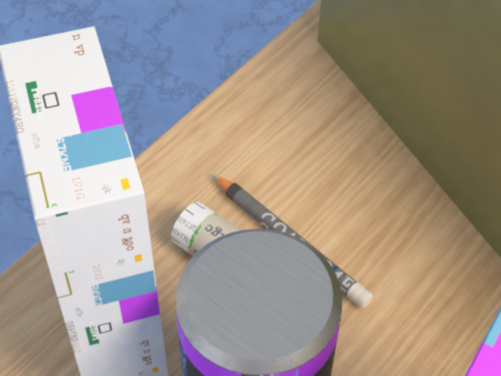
From the camera's point of view, is point <19, 101> or point <354, 299> farther away?
Answer: Point <354, 299>
Say the depth of point <17, 195>.
Answer: 54.3 inches
depth from camera for the pen at <276, 223>
Answer: 21.3 inches
Relative to the camera, is point <244, 188> farther off than point <2, 113>? Reply YES or NO.
Answer: NO
